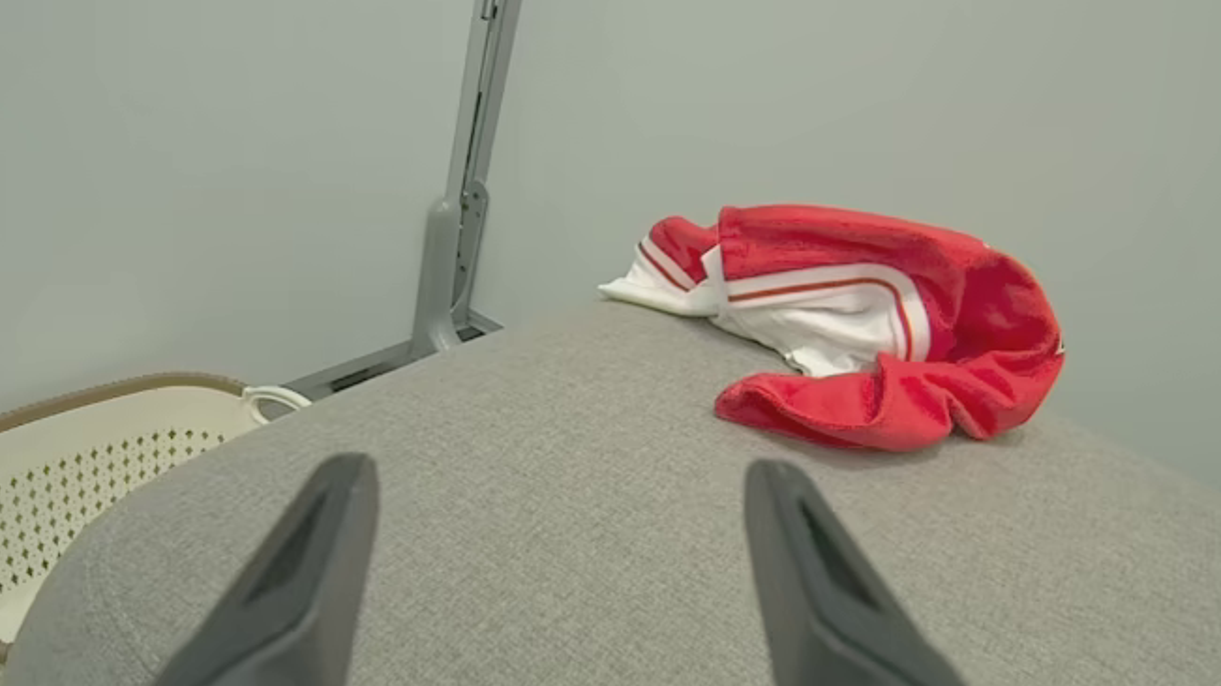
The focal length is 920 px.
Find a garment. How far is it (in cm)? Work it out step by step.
Position in the image: (903, 313)
Edge pixels: (602, 291), (1062, 361)
Span in the image = √((1062 − 602)² + (361 − 291)²) = 465 px
Physical span ≈ 25.8 cm
Depth = focal length × physical span ÷ span in the image = 920 × 25.8 ÷ 465 = 51.0 cm
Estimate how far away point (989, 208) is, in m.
0.781
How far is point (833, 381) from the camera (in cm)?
43.0
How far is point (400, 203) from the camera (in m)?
0.932
